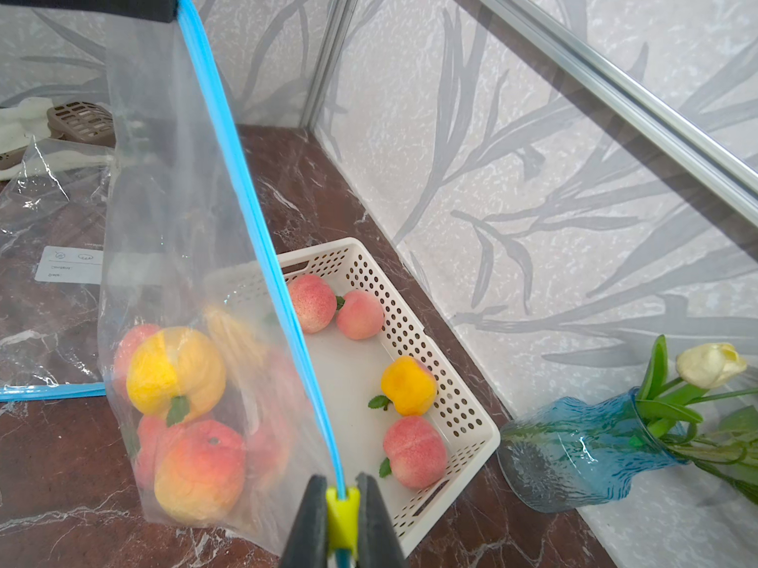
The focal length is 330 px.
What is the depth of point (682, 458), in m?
0.354
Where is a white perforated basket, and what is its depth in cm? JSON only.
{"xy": [352, 363], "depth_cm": 49.7}
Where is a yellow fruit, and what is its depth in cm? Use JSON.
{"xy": [407, 384], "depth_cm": 44.2}
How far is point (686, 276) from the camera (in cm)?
40.5
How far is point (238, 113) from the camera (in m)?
0.769
